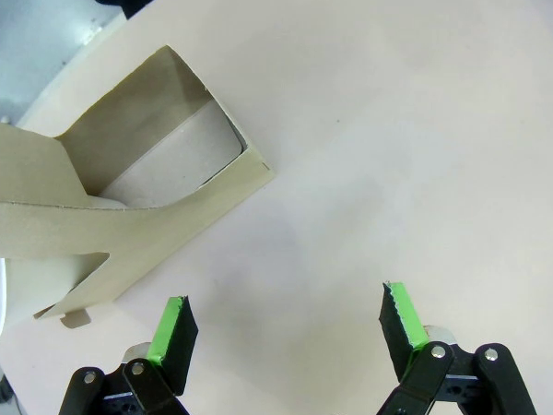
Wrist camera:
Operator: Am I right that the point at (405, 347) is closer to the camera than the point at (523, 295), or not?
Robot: yes
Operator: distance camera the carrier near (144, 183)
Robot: 26.6 cm
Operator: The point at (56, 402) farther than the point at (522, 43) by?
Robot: 4.4 cm
